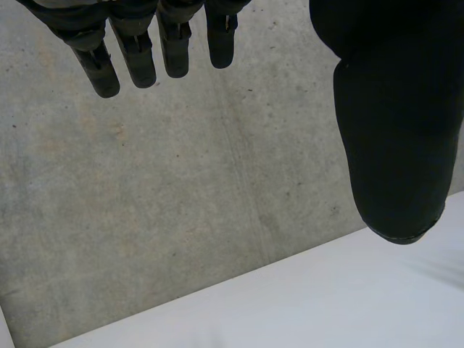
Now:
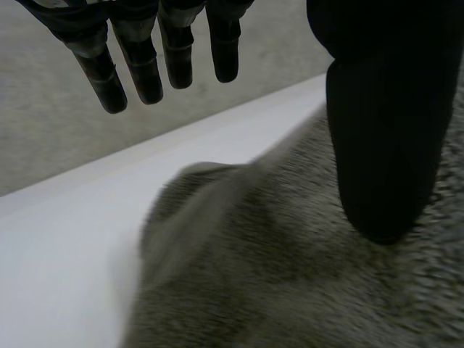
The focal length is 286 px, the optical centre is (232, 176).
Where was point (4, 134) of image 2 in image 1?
[175, 251]
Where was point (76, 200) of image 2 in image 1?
[234, 329]
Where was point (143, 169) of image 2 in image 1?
[291, 302]
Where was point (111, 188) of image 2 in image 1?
[265, 322]
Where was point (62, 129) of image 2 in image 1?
[215, 248]
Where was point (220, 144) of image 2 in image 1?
[367, 284]
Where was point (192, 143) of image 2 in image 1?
[334, 276]
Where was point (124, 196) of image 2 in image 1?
[282, 337]
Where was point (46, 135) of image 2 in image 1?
[203, 253]
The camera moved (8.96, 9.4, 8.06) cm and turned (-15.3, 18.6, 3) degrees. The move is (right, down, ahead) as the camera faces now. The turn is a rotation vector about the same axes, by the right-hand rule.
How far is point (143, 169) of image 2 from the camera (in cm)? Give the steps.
Match in image 1: (291, 302)
Lens distortion: small
Corrected for the turn = (291, 302) rotated by (15.3, -18.6, -3) degrees = (200, 216)
Disparity in x = 200 − 143 = 57 px
Pixels from centre = 200 − 232 = -32 px
Depth = (focal length × move right − pixels from centre × move ahead) / disparity = (286 × 8.96 − (-32) × 8.06) / 57 = (2562.56 − (-257.92)) / 57 = 2820.48 / 57 = 49.5 cm
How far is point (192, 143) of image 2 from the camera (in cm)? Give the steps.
Match in image 1: (334, 276)
Lens distortion: small
Corrected for the turn = (334, 276) rotated by (15.3, -18.6, -3) degrees = (237, 190)
Disparity in y = 190 − 143 = 47 px
Pixels from centre = 190 − 176 = 14 px
Depth = (focal length × move down − pixels from centre × move ahead) / disparity = (286 × 9.4 − 14 × 8.06) / 47 = (2688.4 − 112.84) / 47 = 2575.56 / 47 = 54.8 cm
